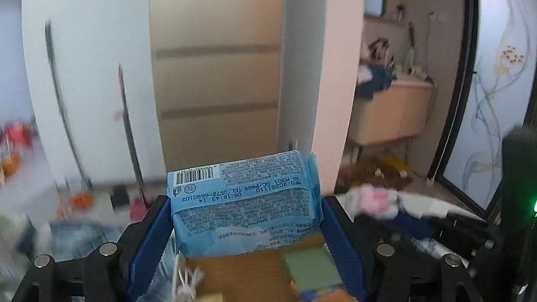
gripper opening for the blue tissue pack at (243, 206) = 0.045m
the blue tissue pack at (243, 206) range from camera = 0.109m
